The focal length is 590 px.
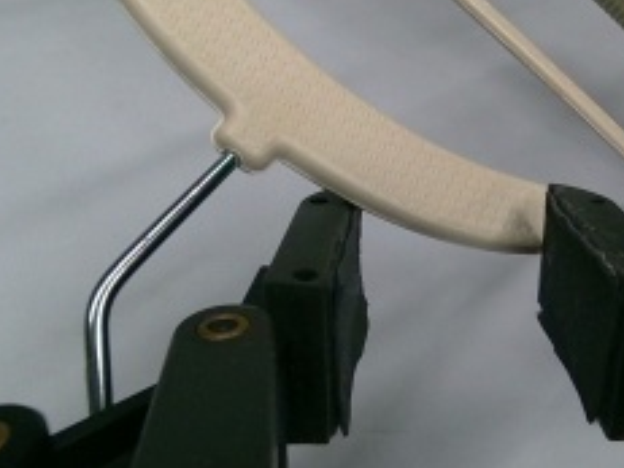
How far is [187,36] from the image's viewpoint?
8.3cm

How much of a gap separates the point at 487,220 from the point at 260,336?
4.3 cm

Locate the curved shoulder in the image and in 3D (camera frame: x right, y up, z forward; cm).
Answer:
(384,160), at (1.1, 1.1, 8.6)

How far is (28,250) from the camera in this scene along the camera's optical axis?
147 millimetres

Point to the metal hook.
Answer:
[141,252]

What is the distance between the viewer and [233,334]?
71 millimetres

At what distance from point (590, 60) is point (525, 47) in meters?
0.038

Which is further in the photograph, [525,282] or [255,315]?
[525,282]

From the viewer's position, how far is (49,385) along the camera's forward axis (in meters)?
0.131

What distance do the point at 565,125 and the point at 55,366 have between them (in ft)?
0.579

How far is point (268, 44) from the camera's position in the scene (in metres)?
0.086

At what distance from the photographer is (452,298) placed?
0.156 m

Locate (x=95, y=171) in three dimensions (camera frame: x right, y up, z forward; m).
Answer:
(-0.054, 0.016, 0.162)

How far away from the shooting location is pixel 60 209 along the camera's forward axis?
15.4 cm

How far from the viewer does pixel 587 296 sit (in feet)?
0.253

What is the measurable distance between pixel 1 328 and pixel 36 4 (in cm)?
10.7

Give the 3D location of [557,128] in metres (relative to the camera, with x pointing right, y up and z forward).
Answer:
(0.090, 0.039, 0.203)

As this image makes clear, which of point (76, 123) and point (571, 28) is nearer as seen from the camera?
point (76, 123)

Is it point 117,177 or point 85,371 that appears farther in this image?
point 117,177
